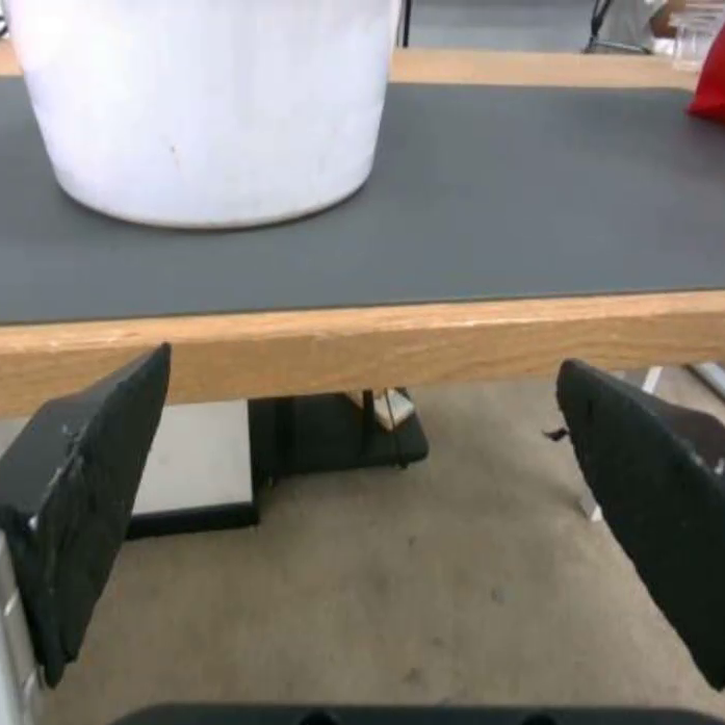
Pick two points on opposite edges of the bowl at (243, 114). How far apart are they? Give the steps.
True size ≈ 17.9 cm
Endpoints: (34, 114), (382, 114)
Size in the image = 382 − 34 = 348 px
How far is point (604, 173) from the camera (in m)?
0.35
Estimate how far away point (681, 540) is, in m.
0.09
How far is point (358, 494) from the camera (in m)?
1.21
